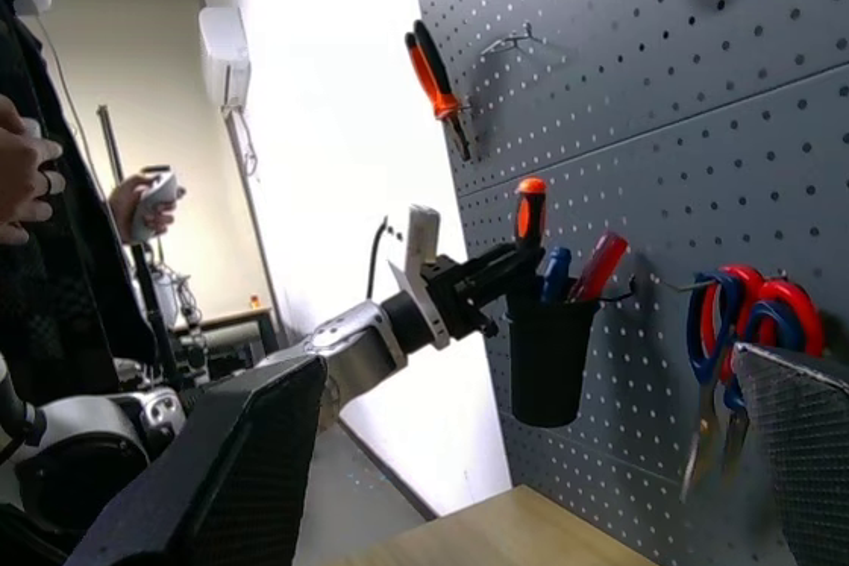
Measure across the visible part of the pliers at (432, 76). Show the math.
Physical size ≈ 15.4 cm
Endpoints: (413, 30), (469, 160)
Size in pixels = √((469 - 413)² + (160 - 30)²) = 142 px
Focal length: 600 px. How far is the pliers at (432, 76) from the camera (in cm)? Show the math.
Depth = focal length × physical size / size in pixels = 600 × 15.4 / 142 = 65.1 cm
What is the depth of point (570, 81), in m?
0.497
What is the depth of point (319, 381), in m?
0.100
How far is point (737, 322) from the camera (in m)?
0.367
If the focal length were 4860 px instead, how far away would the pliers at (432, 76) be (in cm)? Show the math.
Depth = focal length × physical size / size in pixels = 4860 × 15.4 / 142 = 527.1 cm
